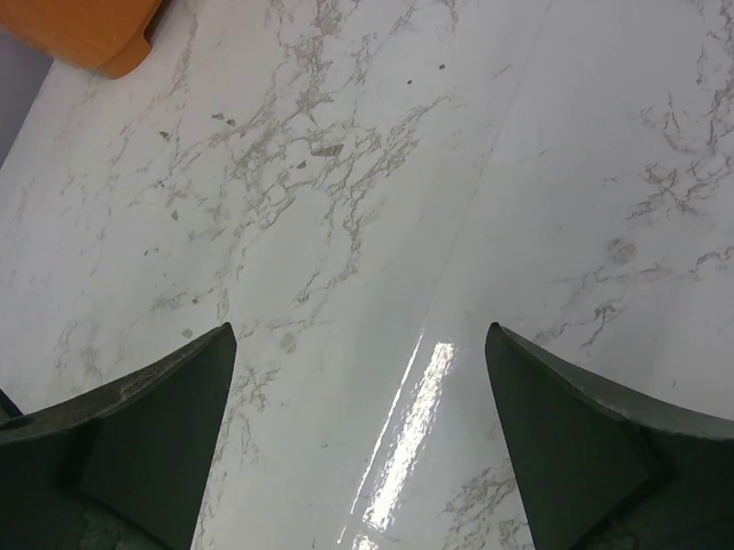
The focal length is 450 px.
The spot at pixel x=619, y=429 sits 2.9in from the camera.
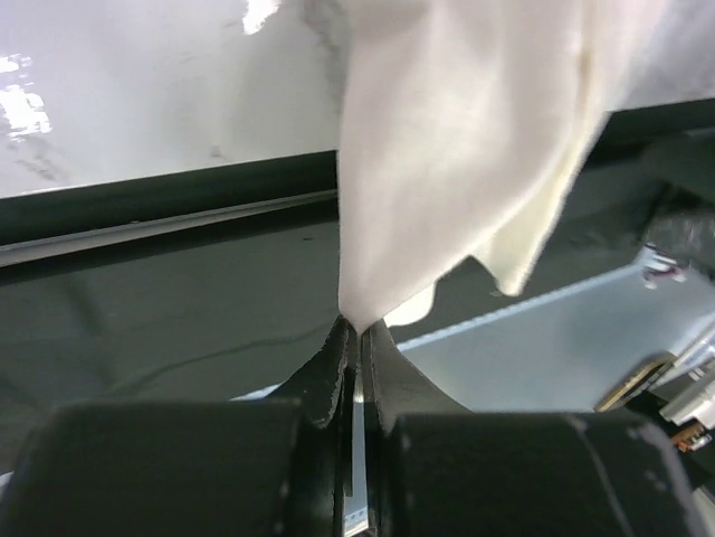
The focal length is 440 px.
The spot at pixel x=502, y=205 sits 7.1in from the camera.
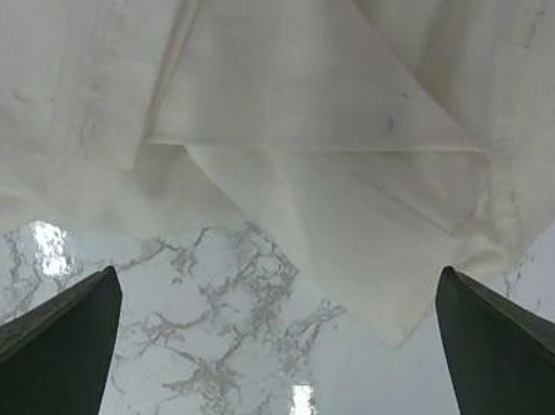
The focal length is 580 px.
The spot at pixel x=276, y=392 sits 10.9in from the camera.
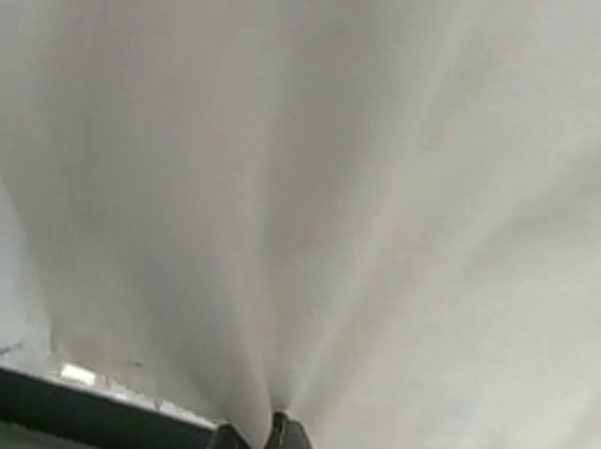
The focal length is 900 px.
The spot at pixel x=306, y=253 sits 6.7in from the camera.
